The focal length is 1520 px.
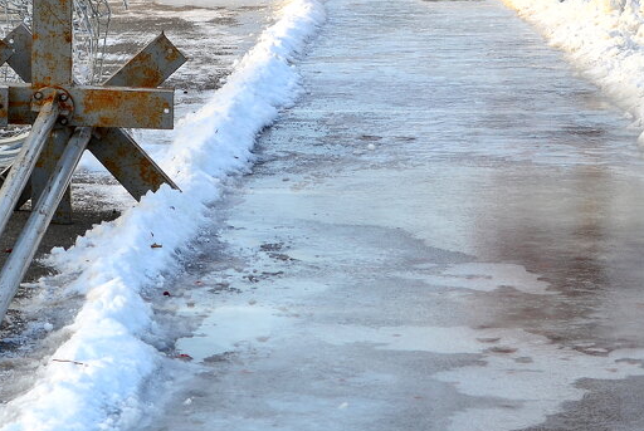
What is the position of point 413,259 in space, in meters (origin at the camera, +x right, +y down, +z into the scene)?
(0.40, 0.19, 6.67)

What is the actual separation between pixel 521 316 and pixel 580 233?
4.53 feet

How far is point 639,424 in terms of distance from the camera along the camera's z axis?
185 inches

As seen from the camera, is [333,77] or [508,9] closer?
[333,77]

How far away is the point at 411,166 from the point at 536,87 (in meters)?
3.26

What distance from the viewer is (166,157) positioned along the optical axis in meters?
8.22

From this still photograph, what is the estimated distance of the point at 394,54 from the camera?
541 inches

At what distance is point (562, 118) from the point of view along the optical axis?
1021 centimetres

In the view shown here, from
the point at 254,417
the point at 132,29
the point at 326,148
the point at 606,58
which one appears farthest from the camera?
the point at 132,29

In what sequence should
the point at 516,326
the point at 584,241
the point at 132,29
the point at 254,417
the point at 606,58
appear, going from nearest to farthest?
1. the point at 254,417
2. the point at 516,326
3. the point at 584,241
4. the point at 606,58
5. the point at 132,29

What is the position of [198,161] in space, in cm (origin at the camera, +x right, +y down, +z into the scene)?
(-67, -29, 821)

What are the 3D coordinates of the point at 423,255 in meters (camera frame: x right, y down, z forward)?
(0.45, 0.18, 6.74)

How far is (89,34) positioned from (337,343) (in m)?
4.92

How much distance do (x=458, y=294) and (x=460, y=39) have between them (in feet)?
29.6

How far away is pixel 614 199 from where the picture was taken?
308 inches

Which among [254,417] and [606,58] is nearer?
[254,417]

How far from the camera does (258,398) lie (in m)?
4.94

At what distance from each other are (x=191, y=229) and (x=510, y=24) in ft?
32.5

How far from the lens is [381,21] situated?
54.7 feet

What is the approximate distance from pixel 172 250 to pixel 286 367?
1.52 m

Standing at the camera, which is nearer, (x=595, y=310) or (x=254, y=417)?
(x=254, y=417)

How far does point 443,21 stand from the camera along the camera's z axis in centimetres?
1664

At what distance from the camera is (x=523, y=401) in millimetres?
4902
